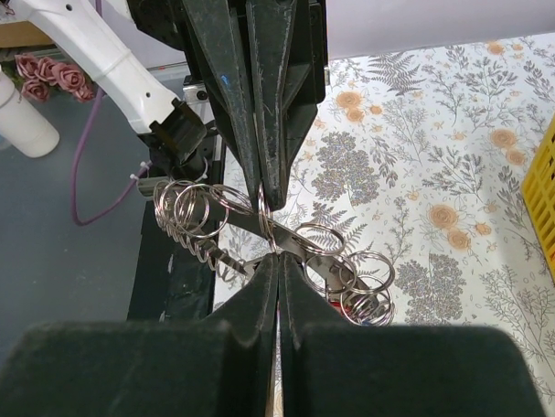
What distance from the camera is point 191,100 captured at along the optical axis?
200 mm

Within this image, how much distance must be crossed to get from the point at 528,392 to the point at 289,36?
134mm

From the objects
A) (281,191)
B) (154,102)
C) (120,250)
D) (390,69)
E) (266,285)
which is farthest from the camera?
(390,69)

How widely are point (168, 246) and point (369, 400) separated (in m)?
0.565

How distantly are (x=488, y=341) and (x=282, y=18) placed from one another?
13.4 cm

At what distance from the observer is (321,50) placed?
6.94 inches

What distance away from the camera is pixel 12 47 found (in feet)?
2.868

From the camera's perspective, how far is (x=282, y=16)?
0.135 meters

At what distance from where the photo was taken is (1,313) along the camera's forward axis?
0.552m

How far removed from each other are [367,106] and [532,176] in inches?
11.46

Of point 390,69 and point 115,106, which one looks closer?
point 390,69

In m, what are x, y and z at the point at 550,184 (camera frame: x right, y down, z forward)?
(0.328, -0.029, 0.422)

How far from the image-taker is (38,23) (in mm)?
396

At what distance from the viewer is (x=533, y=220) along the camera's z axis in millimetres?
477

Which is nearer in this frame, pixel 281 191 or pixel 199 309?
pixel 281 191

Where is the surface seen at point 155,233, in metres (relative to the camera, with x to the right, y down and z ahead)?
(-0.195, 0.041, 0.579)

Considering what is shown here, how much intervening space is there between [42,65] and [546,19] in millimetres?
1025

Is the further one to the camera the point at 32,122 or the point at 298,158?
the point at 32,122

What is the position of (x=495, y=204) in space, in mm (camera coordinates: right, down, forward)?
(316, -6, 514)

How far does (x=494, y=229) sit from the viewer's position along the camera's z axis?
49.4cm

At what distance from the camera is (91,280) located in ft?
1.823

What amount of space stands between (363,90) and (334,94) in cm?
5.5

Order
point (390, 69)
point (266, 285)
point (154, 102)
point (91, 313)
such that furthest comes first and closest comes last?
1. point (390, 69)
2. point (91, 313)
3. point (154, 102)
4. point (266, 285)
